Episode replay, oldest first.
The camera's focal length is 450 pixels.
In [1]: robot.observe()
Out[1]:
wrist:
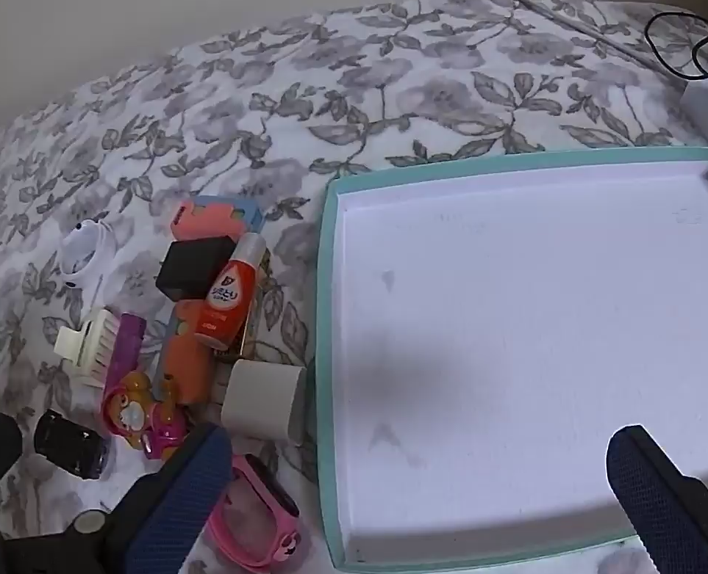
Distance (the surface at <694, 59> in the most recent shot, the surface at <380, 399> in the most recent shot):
18.3 inches
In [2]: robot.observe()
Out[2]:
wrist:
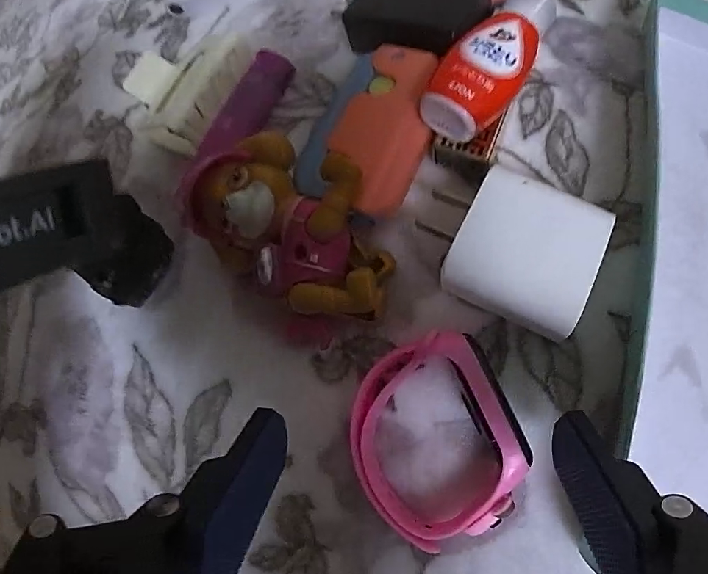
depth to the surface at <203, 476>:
3.3 inches
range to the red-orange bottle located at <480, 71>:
5.1 inches
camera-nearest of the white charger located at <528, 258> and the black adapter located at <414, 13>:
The white charger
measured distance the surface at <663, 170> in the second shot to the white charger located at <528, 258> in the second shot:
3.1 inches
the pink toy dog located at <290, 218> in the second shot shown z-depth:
5.5 inches
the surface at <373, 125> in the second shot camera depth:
5.9 inches
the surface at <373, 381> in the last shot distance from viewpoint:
5.3 inches
